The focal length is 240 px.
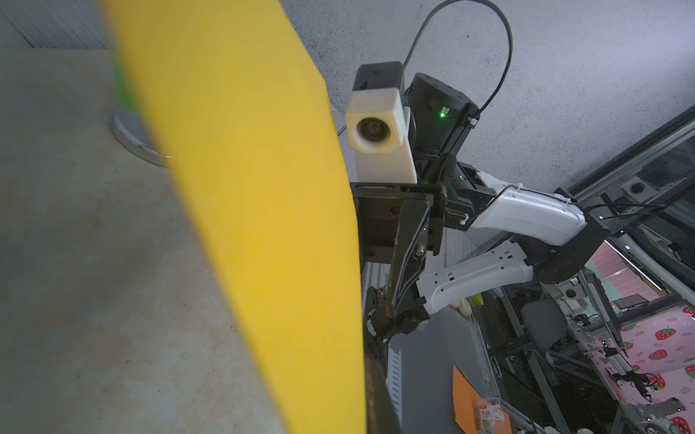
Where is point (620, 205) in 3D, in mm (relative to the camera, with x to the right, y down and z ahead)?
(635, -56, 582)

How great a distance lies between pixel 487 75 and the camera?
552 mm

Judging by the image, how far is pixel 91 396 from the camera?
23.6 centimetres

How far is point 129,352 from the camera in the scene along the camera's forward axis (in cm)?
27.1

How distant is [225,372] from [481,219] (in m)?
0.386

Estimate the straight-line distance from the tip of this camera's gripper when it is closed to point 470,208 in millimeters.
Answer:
238

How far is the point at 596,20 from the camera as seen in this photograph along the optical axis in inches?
19.10

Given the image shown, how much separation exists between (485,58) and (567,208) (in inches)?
14.79

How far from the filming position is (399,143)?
0.150 meters

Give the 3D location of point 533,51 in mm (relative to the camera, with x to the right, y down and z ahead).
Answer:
(379, -361, 521)

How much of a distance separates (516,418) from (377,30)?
41.65 inches

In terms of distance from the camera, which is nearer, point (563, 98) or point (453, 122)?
point (453, 122)

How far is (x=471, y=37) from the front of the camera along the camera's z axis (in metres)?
0.522

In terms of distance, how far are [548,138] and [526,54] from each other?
0.195 meters

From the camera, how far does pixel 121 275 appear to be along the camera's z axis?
305 mm

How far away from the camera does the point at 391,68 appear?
13.5cm

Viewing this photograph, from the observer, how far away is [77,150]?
353mm

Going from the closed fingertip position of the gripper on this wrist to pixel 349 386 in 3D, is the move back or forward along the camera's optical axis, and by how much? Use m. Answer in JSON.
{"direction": "back", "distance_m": 0.023}

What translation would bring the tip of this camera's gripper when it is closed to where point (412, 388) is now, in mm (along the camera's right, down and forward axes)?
(124, 276, 442)

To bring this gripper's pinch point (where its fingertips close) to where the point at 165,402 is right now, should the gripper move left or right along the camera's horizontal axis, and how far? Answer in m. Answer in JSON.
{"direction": "left", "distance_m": 0.211}

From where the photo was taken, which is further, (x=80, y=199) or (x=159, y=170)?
(x=159, y=170)

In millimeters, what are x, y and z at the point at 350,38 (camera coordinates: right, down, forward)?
(-12, -403, 545)

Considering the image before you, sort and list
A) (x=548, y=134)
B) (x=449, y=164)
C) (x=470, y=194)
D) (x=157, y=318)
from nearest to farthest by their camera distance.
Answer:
1. (x=449, y=164)
2. (x=470, y=194)
3. (x=157, y=318)
4. (x=548, y=134)

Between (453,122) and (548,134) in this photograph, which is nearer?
(453,122)

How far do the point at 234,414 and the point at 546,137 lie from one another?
0.813 meters

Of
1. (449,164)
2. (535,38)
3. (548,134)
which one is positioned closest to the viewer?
(449,164)

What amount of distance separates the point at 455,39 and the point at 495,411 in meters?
0.817
